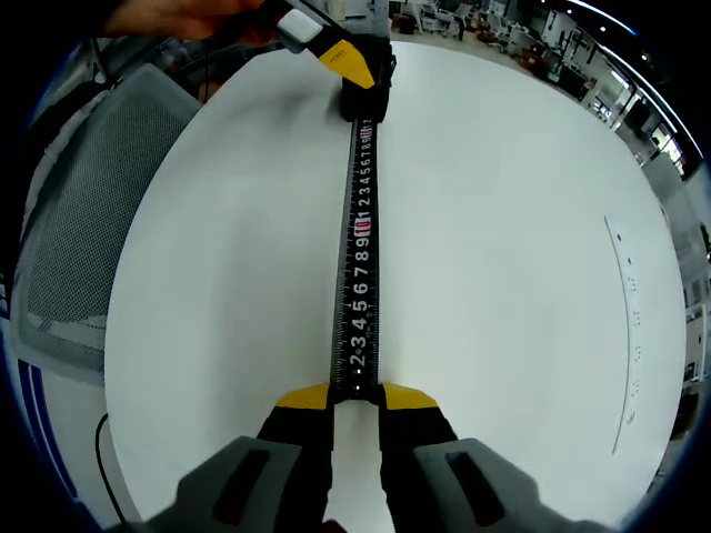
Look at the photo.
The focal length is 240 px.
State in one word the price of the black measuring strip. Unknown
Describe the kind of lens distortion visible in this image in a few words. Strong wide-angle fisheye distortion
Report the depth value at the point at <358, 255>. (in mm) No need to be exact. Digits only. 138
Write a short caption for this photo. Gripper holding a black measuring tape over a white table
